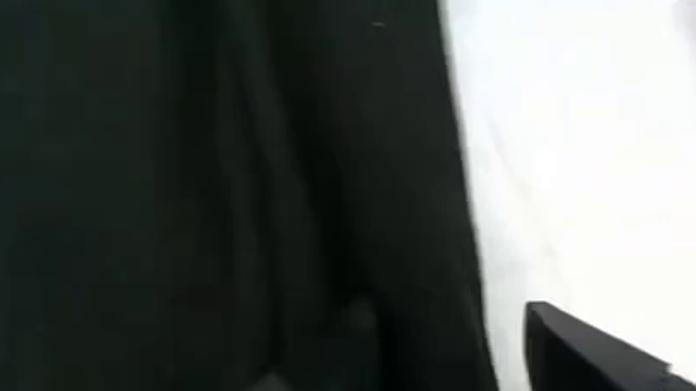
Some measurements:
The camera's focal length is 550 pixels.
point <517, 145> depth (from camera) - 5.2 inches
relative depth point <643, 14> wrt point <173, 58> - 1.0 inches
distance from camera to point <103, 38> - 5.0 inches
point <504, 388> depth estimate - 4.7 inches
